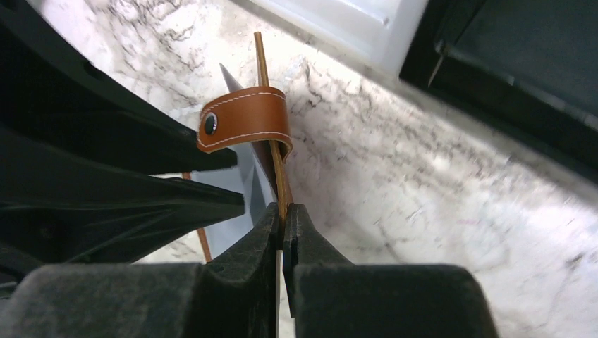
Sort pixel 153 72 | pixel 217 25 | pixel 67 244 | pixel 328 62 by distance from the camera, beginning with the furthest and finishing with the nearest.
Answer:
pixel 153 72 → pixel 217 25 → pixel 328 62 → pixel 67 244

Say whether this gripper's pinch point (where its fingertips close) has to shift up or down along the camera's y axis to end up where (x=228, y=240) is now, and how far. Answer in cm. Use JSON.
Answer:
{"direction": "down", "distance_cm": 3.0}

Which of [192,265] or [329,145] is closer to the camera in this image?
[192,265]

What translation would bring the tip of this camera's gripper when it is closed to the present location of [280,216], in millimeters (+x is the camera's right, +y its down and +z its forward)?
(-2, 0, -24)

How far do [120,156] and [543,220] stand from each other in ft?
0.70

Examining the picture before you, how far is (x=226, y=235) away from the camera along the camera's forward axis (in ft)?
0.69

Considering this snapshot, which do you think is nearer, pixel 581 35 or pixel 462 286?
pixel 462 286

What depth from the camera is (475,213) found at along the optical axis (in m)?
0.17

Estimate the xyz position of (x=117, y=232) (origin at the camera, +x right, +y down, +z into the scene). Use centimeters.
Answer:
(-7.6, 2.5, 12.5)

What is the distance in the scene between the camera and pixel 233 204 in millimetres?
147

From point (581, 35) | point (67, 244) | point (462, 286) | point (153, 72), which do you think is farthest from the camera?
point (153, 72)

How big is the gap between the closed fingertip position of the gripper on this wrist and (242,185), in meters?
0.05

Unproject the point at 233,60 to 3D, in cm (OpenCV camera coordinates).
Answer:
(-5.0, -8.2, 22.6)

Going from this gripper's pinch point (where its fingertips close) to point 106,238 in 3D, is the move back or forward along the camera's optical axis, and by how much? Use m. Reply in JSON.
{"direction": "back", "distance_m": 0.026}

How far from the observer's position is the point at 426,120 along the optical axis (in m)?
0.18

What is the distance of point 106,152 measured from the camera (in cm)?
14.3

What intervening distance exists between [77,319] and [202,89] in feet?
0.75

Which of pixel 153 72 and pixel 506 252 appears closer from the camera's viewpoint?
pixel 506 252

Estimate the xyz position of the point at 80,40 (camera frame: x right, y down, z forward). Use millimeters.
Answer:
(-215, -128, 295)

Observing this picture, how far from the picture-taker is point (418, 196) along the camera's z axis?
178 millimetres

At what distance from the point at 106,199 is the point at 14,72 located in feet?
0.18

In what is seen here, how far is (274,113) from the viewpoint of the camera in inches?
4.65

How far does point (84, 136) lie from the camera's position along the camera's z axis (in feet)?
0.43

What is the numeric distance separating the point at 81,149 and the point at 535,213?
0.736ft

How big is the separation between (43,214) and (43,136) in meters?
0.04

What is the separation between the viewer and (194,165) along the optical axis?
0.546 ft

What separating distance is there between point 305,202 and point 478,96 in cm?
11.7
